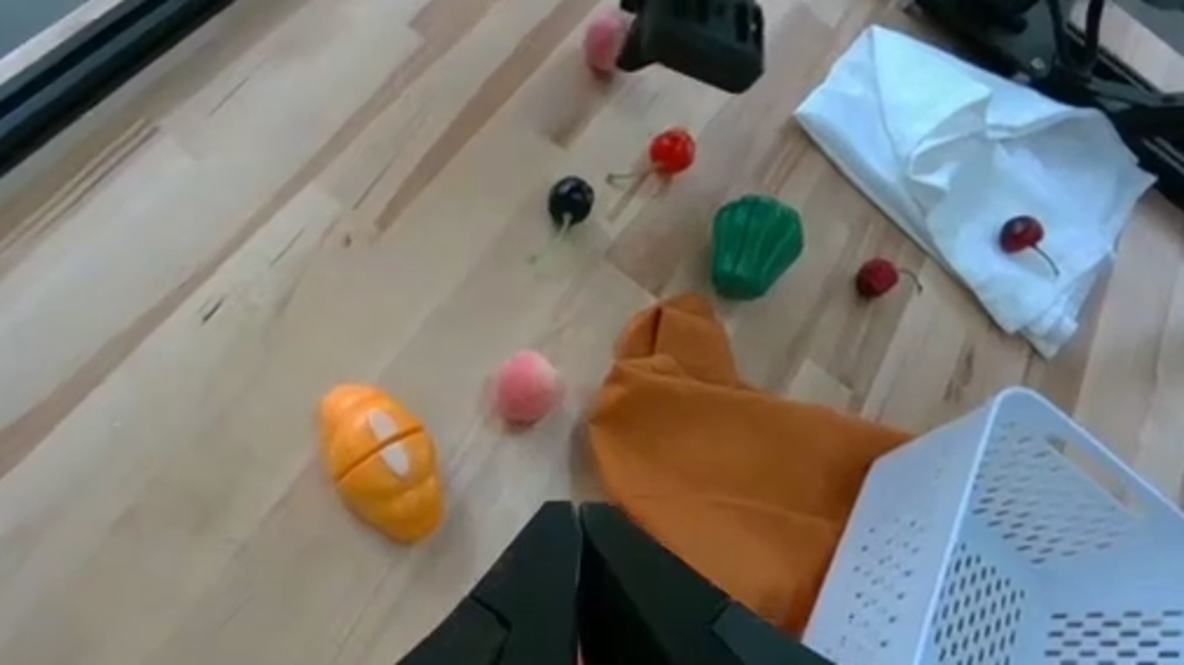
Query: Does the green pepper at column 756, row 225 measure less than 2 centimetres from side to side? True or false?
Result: False
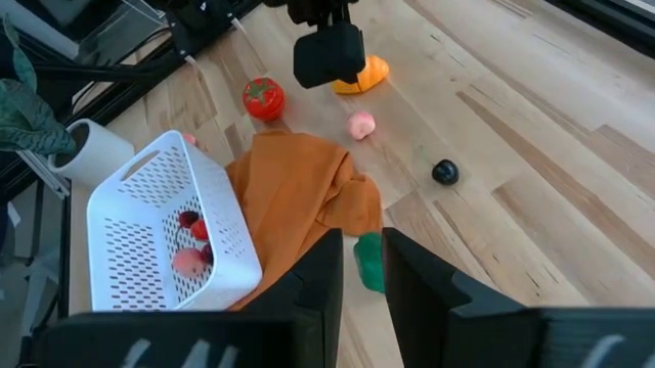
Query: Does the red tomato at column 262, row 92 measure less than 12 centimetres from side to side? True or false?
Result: True
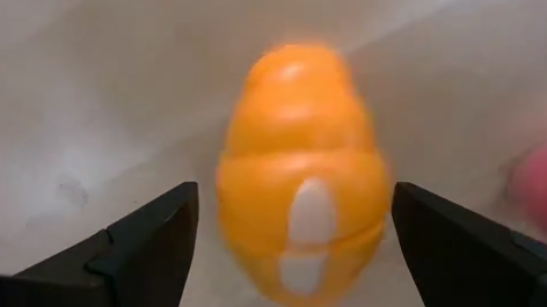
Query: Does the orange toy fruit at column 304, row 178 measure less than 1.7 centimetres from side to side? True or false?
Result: False
